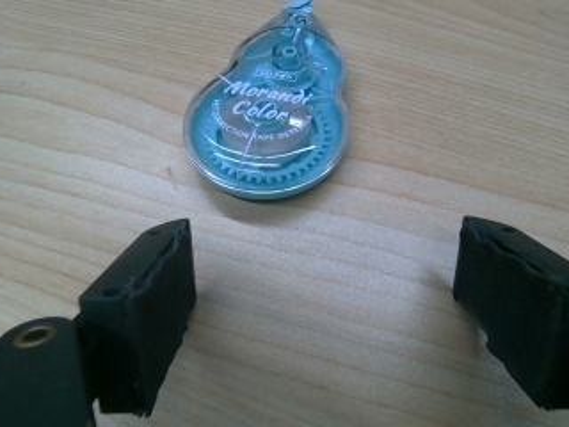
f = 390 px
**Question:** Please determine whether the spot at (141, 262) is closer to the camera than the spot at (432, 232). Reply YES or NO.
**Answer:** YES

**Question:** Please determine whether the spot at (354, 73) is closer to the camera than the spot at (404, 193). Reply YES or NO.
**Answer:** NO

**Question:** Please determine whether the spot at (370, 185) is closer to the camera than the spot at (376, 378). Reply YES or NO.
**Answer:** NO

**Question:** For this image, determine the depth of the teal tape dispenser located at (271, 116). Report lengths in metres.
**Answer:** 0.117

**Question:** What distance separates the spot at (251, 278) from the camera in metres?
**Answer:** 0.109

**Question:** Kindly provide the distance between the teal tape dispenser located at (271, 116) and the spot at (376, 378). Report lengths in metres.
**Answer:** 0.078

